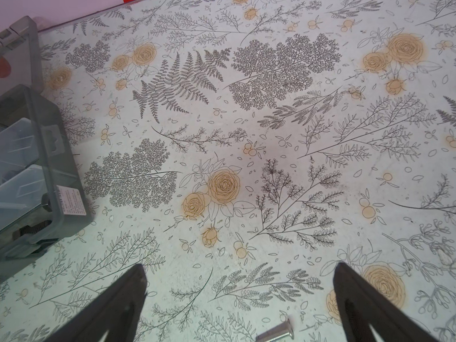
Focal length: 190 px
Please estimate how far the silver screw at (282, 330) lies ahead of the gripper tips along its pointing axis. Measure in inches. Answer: 1.5 in
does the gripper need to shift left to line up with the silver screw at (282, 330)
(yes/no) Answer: no
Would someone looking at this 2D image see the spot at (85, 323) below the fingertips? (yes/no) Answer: yes
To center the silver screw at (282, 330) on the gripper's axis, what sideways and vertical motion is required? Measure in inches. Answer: right by 1.6 in and down by 5.0 in
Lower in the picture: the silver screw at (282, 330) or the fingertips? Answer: the silver screw at (282, 330)
